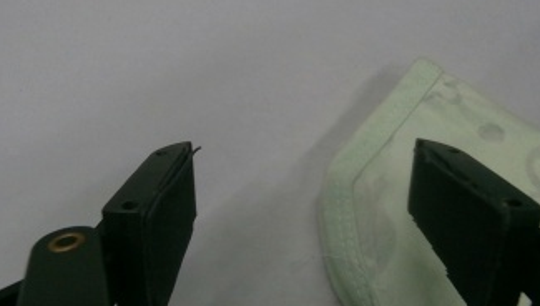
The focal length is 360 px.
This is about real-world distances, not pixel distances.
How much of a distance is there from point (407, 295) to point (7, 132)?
0.153 meters

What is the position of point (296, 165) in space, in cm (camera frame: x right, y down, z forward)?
(1.0, 0.5, 14.0)

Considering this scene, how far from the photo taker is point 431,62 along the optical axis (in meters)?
0.157

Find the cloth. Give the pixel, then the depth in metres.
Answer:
(379, 220), 0.108 metres

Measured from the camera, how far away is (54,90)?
0.151 m

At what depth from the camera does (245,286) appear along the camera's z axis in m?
0.117

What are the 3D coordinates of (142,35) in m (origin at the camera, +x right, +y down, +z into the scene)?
(-0.061, -0.056, 0.170)

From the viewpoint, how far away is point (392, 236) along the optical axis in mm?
104

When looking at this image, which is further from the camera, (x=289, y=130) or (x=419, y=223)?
(x=289, y=130)

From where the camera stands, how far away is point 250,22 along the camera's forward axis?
180mm

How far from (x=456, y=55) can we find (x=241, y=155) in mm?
119

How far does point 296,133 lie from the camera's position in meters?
0.148

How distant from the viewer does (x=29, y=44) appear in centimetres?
16.3

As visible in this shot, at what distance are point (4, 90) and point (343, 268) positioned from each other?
153 mm

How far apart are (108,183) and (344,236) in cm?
8.6

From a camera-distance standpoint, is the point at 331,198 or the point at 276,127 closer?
the point at 331,198

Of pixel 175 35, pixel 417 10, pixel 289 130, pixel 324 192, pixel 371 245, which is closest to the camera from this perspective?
pixel 371 245

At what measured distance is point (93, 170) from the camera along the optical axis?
0.439ft
